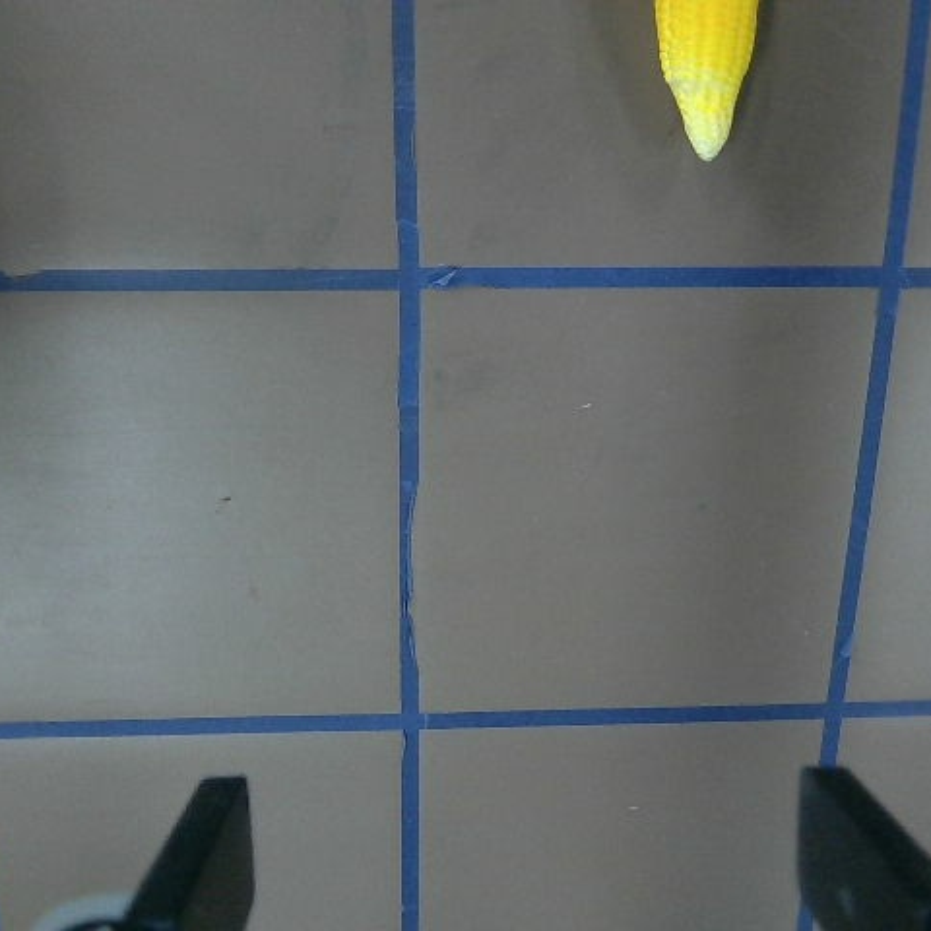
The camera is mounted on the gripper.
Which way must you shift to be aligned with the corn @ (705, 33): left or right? right
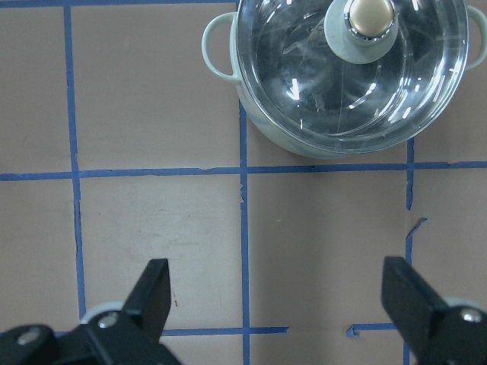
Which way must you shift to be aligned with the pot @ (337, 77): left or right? right
